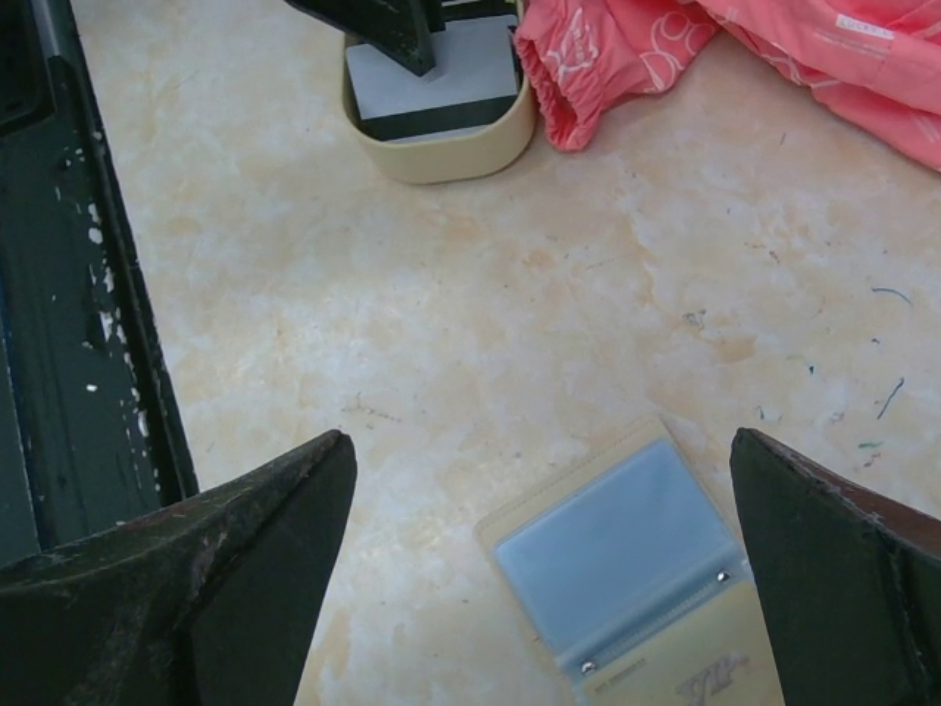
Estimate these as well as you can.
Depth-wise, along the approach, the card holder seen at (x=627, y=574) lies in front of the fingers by 29 millimeters.
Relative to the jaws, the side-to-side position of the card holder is 34 millimeters right.
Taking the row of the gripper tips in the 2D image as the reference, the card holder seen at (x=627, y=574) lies below it.
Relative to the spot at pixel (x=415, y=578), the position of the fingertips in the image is higher.
